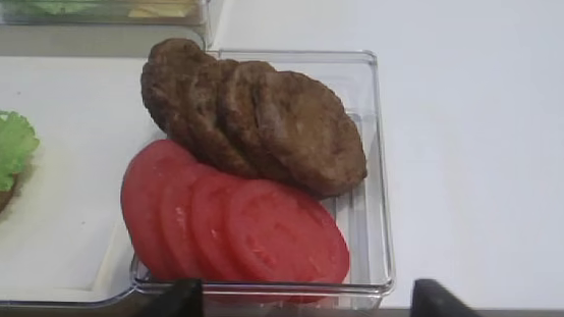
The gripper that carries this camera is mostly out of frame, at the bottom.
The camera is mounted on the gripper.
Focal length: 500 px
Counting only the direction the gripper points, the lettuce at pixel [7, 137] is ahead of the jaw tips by 0.237 meters.
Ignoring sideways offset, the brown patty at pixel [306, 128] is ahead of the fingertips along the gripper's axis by 0.208 meters.
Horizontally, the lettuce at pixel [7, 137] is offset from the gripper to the left.
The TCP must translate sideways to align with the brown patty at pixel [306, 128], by 0.001 meters to the right.
